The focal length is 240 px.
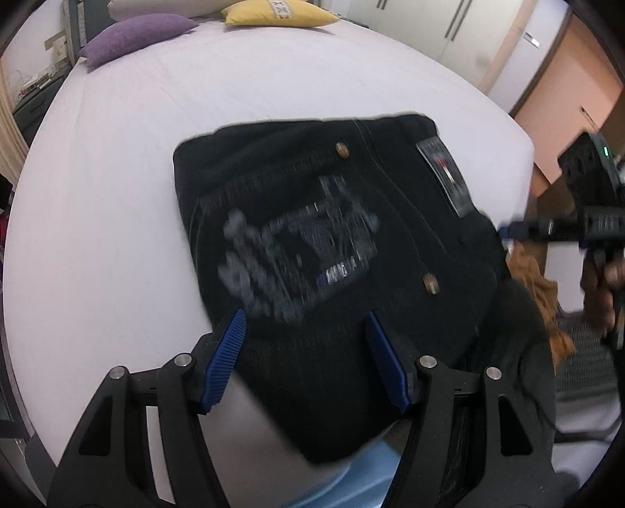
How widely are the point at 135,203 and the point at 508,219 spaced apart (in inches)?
19.54

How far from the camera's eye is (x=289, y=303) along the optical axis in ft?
0.42

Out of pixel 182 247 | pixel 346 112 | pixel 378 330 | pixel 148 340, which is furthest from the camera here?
pixel 346 112

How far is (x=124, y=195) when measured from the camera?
0.17m

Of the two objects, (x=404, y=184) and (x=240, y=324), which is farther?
(x=404, y=184)

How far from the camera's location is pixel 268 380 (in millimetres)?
115

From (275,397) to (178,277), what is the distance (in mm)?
102

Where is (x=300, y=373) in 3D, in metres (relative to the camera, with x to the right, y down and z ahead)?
(-0.003, 0.062, 0.115)

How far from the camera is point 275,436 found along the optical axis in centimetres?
12.1

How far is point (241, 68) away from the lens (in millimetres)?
332

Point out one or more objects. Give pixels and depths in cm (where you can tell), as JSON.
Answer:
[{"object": "yellow cushion", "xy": [273, 14]}, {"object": "white bed", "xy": [156, 156], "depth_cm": 20.3}, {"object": "grey waistband label", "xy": [445, 176], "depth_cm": 17.2}, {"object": "purple cushion", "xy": [132, 35]}]

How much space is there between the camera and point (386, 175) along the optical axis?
0.552ft

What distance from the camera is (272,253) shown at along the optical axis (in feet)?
0.45

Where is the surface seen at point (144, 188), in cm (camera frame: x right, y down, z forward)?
(-14.7, -5.8, 18.0)

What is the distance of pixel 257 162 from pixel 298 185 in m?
0.03

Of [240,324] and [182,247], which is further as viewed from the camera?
[182,247]

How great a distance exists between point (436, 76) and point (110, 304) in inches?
42.26

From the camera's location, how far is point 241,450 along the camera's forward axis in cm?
11.2
